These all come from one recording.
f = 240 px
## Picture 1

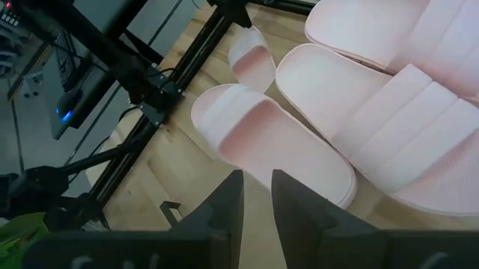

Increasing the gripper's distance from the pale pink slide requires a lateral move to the left.
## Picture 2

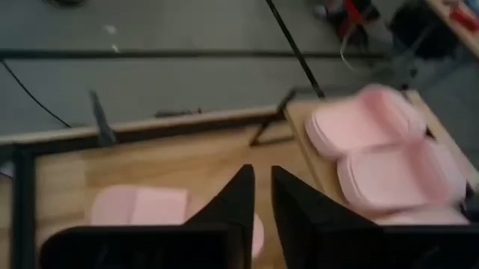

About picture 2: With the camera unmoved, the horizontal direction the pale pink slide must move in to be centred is left.
